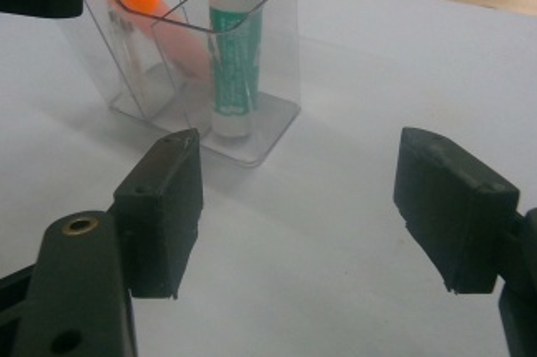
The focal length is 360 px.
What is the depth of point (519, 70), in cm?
24.1
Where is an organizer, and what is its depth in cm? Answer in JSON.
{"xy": [190, 70], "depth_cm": 16.7}
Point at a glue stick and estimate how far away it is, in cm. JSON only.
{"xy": [226, 5], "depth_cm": 17.0}
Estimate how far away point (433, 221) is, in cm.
8.3
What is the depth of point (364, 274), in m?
0.163
